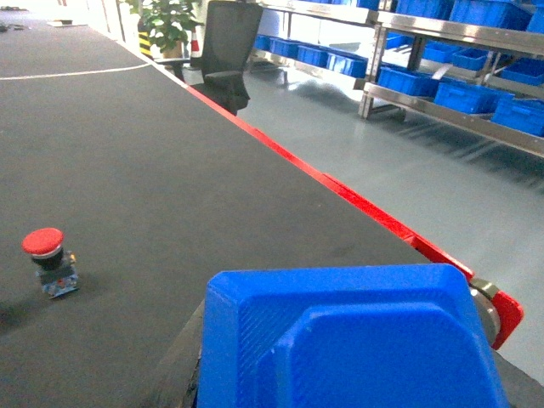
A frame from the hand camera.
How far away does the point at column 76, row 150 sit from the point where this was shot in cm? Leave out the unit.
72.8
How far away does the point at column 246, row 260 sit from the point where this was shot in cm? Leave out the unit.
47.7
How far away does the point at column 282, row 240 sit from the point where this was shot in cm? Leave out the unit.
51.6
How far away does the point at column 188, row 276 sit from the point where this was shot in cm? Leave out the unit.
44.4
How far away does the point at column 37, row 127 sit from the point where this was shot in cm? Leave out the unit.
81.3
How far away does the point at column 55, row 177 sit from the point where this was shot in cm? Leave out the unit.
63.3
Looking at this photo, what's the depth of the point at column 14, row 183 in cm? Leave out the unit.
60.8
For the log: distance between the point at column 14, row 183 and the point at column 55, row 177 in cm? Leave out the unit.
6.4
